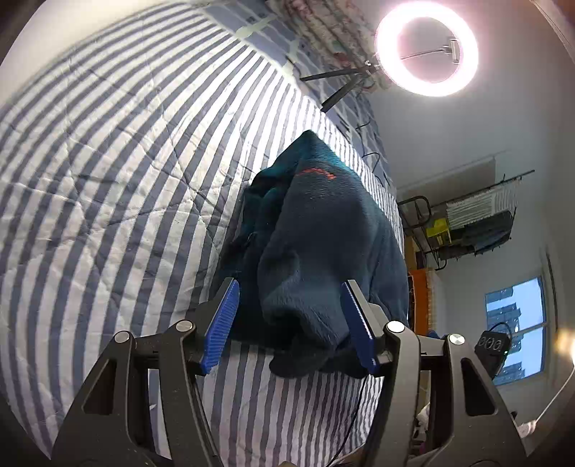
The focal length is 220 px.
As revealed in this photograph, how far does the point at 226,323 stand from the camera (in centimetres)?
9.2

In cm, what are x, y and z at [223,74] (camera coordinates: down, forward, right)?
(-25.9, 29.5, -10.7)

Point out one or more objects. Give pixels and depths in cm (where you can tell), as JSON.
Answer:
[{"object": "folded floral quilt", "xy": [323, 32]}, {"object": "window", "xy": [516, 327]}, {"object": "dark fleece garment", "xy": [323, 244]}, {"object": "rack", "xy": [467, 223], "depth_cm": 185.6}]

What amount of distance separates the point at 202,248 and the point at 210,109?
192 mm

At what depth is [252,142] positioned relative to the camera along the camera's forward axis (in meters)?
0.303

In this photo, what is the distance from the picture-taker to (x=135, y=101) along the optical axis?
179 mm

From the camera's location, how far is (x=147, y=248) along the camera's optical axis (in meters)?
0.165

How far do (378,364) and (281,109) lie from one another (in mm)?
432

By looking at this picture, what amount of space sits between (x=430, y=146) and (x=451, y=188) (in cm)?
72.9

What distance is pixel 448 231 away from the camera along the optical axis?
2010 mm

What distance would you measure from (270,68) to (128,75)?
1.105 feet

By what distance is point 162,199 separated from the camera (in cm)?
18.7

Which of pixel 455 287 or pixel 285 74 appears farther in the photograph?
pixel 455 287

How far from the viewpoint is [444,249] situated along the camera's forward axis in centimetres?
228.3

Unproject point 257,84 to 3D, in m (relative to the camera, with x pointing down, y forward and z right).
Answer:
(-0.272, 0.355, -0.056)

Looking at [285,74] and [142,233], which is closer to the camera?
[142,233]

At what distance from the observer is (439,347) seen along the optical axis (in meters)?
0.060

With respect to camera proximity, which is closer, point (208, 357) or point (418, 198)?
point (208, 357)
